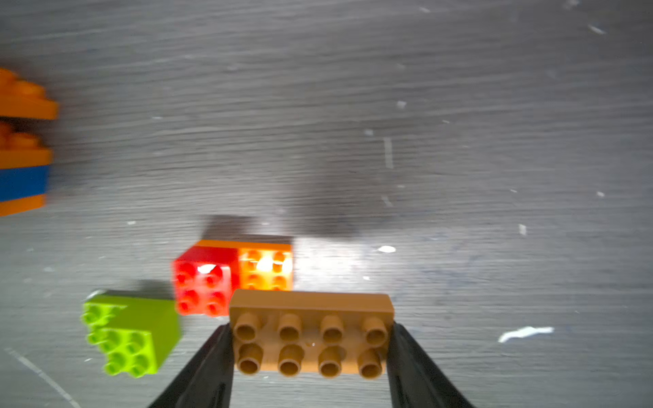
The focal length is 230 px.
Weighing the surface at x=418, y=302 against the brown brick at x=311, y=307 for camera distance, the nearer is the brown brick at x=311, y=307.
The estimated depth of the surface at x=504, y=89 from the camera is 4.6 inches.
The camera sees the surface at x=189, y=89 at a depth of 5.0 inches.
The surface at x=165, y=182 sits 5.6 inches from the camera.
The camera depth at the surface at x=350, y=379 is 6.7 inches.
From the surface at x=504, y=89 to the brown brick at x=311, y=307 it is 5.4 inches.
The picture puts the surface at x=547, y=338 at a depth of 5.9 inches.
